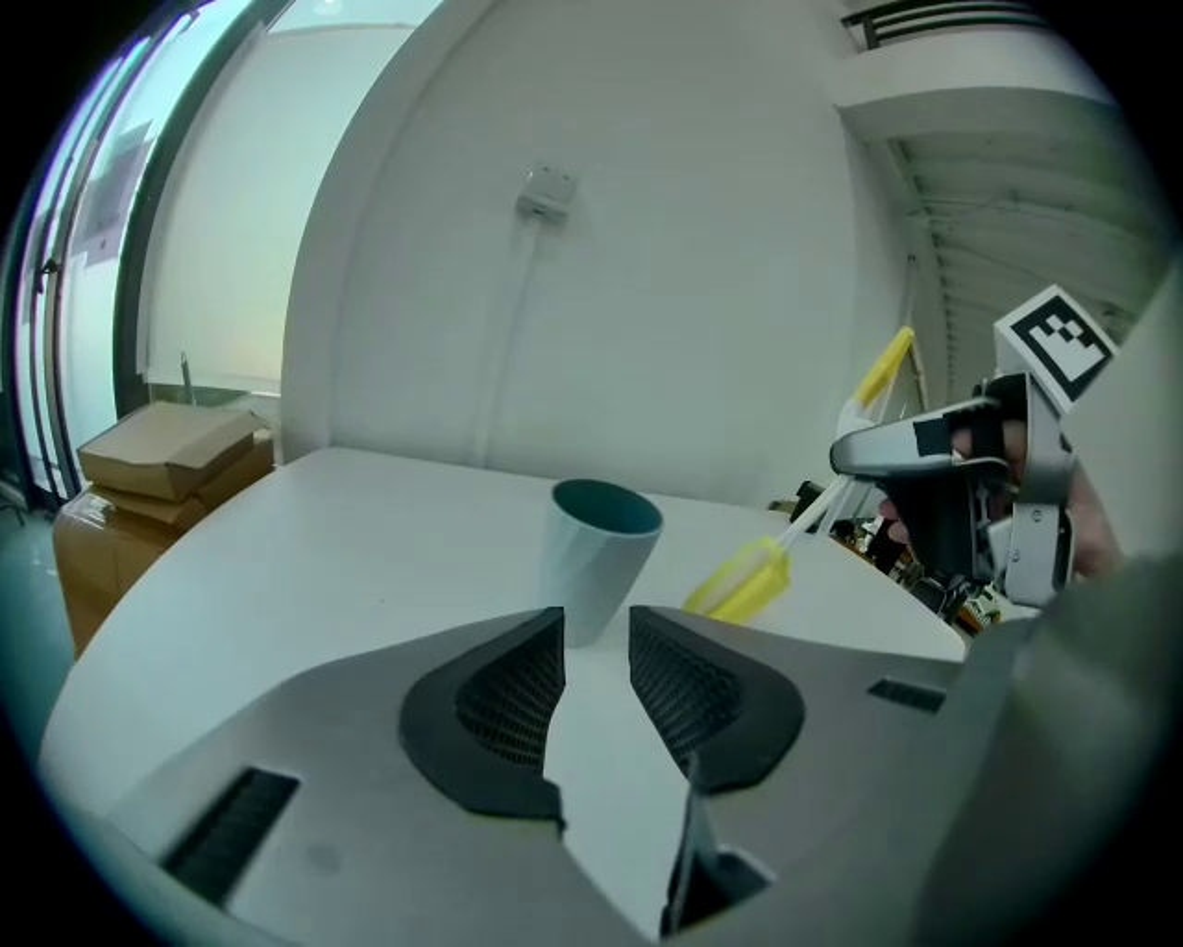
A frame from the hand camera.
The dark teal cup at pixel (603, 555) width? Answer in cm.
6.1 centimetres.
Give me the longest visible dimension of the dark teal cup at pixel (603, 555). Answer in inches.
5.1 inches.
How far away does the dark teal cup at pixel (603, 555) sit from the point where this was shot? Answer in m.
0.159 metres.
